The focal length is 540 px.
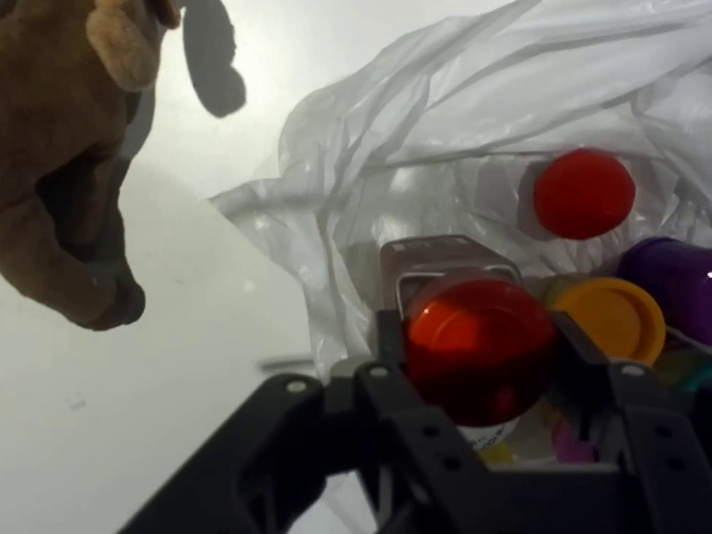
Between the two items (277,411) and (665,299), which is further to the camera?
(665,299)

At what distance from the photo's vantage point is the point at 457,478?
0.275 feet

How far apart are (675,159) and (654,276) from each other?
5.9cm

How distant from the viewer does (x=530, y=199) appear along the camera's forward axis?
280 millimetres

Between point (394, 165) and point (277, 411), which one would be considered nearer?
point (277, 411)

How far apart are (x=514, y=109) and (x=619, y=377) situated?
0.15 meters

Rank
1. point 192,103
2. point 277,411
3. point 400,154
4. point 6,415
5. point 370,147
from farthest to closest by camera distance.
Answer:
point 6,415 > point 192,103 > point 400,154 > point 370,147 > point 277,411

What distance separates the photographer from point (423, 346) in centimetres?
14.8

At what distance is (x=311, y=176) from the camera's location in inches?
8.40

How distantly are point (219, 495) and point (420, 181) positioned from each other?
0.21 meters

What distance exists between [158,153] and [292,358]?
5.16 inches

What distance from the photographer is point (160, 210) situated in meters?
0.29

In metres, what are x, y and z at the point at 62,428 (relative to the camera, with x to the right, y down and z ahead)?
(-0.172, 0.095, 0.325)

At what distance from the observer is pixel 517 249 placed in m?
0.29

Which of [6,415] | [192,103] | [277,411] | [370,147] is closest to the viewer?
[277,411]

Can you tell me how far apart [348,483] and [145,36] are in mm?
263

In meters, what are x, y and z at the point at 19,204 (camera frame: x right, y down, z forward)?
(-0.136, -0.025, 0.225)

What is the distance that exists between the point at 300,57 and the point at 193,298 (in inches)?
5.48

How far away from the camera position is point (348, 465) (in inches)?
4.72

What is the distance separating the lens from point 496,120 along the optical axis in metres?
0.23

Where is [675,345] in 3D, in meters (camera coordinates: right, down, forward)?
(0.160, 0.039, 0.267)

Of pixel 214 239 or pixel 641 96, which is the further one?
pixel 214 239

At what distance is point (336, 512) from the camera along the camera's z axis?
0.34 metres
